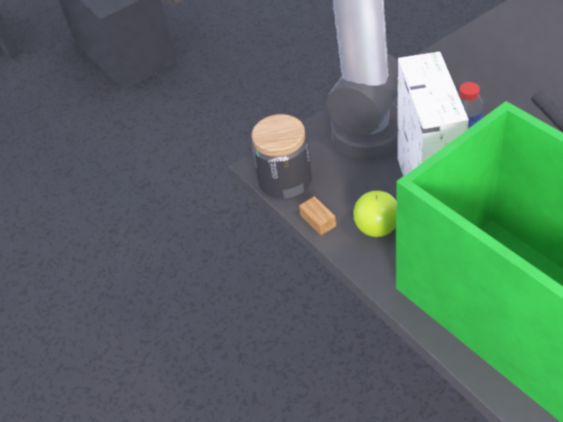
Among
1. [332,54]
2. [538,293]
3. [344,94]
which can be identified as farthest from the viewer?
[332,54]

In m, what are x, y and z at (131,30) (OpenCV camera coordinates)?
(-0.465, -0.561, 2.398)

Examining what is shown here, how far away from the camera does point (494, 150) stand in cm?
103.3

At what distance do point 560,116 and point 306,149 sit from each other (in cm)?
37.5

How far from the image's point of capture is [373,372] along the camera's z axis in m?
1.74

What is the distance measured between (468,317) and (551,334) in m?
0.14

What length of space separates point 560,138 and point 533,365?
27.7 centimetres

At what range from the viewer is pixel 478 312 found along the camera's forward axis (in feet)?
3.12

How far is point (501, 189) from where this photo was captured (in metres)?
1.09

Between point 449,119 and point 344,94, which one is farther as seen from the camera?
point 344,94

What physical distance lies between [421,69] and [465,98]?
153 millimetres

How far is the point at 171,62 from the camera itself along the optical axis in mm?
2566

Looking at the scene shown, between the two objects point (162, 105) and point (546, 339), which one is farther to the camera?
point (162, 105)

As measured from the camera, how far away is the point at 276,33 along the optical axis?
2.63m

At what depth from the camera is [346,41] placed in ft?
3.72

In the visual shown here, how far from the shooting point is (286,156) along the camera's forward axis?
116.1cm

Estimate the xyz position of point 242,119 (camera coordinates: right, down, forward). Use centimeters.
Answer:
(-12.0, -28.1, 236.2)

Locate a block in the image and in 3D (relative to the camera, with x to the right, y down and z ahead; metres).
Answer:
[318, 215], at (0.055, 0.007, 1.170)
